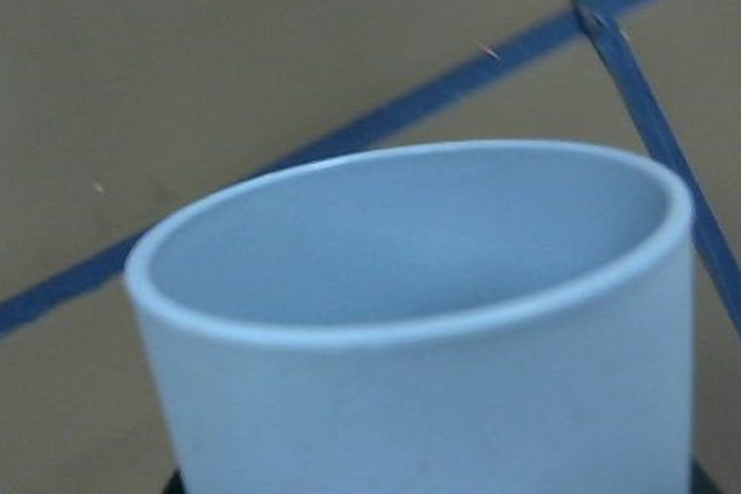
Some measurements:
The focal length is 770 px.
To aim the TCP right at the cup, is that up or down in the image?
A. up
B. down
Answer: A
